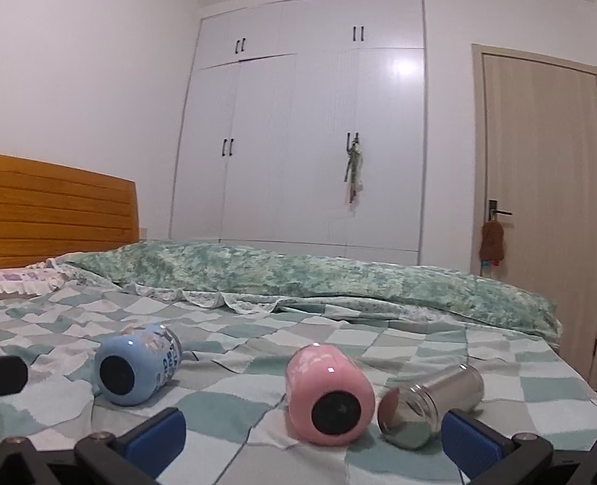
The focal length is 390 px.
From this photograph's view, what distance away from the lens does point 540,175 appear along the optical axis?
1.972 meters

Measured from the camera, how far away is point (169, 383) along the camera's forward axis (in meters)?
0.461

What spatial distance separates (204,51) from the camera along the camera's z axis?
281.8 centimetres

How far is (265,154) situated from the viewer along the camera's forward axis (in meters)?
2.543

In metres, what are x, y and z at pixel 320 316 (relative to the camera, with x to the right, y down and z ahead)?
(0.057, 0.191, 1.006)

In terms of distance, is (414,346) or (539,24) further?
(539,24)

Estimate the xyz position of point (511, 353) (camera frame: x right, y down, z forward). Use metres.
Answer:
(0.410, 0.199, 0.653)

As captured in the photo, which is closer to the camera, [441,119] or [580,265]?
[580,265]

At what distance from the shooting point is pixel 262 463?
277mm

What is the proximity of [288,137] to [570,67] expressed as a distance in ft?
6.387

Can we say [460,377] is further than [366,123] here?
No

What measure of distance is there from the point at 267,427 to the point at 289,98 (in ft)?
8.074

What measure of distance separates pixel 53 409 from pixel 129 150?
7.529 feet

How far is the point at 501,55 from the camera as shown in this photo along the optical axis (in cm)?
208.7

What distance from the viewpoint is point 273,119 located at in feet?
8.360

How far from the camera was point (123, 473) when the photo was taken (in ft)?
0.209

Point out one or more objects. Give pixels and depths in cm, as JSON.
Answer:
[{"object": "bed", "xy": [419, 465], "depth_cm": 28.1}]

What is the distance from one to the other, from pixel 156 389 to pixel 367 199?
2.022 m
